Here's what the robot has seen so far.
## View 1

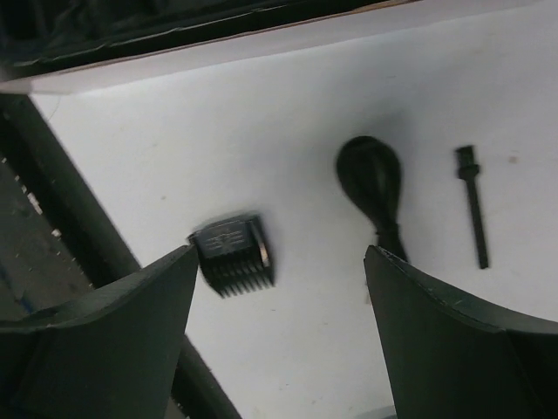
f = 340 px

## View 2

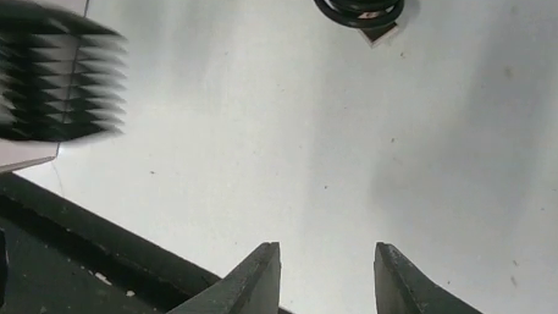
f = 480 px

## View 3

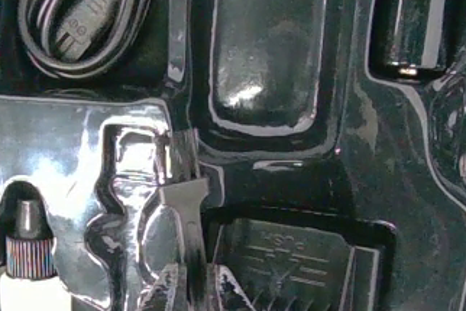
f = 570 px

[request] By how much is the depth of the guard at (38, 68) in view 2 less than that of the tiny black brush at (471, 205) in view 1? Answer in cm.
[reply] 5.6 cm
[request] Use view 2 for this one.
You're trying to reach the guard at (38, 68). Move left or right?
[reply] Left
